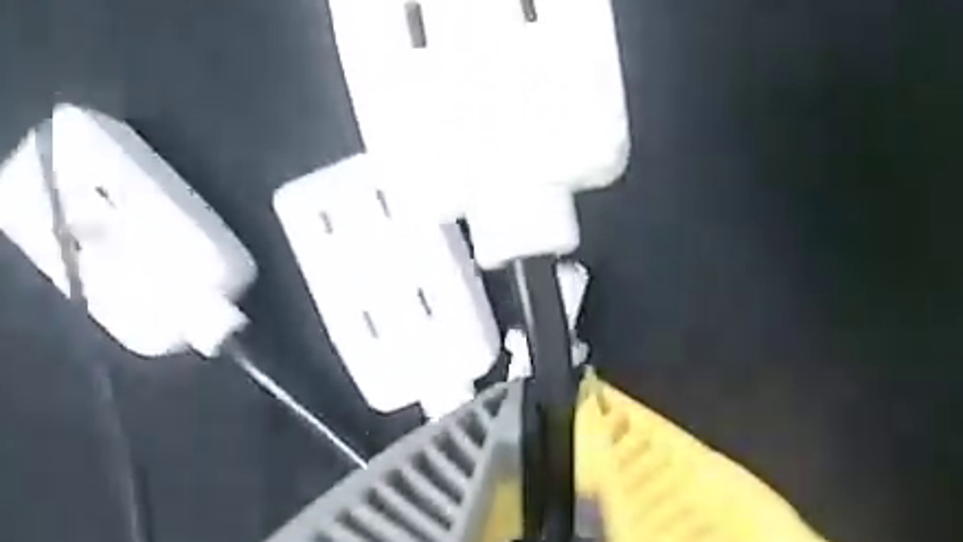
Does the right half of the photo contain less or more of the plug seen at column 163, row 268 than the left half? less
If the camera were level and pointing due north, would the plug be toward the east or west? west
